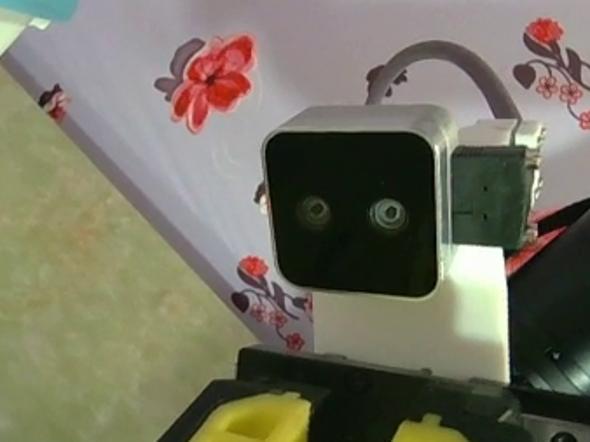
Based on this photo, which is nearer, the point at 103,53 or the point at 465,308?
the point at 465,308

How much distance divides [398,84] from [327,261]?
548 millimetres

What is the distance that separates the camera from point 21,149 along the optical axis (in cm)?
61.4

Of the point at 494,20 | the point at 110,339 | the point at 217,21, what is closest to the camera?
the point at 110,339

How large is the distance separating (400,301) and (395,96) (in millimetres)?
542

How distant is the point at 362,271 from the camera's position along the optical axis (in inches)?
6.55

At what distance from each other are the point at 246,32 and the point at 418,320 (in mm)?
589

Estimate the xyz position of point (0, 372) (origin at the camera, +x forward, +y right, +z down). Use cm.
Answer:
(40.5, -17.9, 9.2)

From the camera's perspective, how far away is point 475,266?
0.161 m

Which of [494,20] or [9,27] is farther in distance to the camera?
[494,20]

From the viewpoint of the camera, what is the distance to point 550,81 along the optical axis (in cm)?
66.2

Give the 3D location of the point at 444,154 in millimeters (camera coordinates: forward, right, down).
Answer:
(150, 32, -14)

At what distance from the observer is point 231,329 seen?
2.184 feet

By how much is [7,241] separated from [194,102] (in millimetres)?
296

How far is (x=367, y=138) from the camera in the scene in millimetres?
154

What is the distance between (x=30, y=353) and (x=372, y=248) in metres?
0.343

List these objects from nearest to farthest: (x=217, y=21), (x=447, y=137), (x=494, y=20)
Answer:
(x=447, y=137) → (x=494, y=20) → (x=217, y=21)

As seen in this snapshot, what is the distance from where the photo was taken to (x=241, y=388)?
158 mm

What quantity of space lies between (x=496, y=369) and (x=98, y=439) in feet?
1.076

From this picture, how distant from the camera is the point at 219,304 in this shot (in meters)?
0.683

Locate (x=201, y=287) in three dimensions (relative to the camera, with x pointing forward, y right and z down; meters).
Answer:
(0.679, -0.093, 0.066)

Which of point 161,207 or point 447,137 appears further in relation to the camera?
point 161,207

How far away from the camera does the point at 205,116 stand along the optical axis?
29.12 inches
